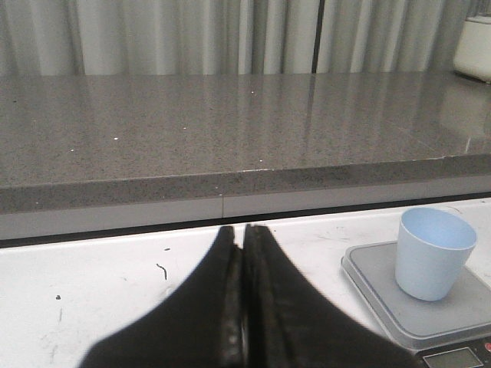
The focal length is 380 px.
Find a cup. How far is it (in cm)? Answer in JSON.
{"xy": [433, 254], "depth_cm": 37.8}
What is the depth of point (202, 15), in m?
1.069
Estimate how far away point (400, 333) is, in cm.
38.5
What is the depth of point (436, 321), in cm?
39.5
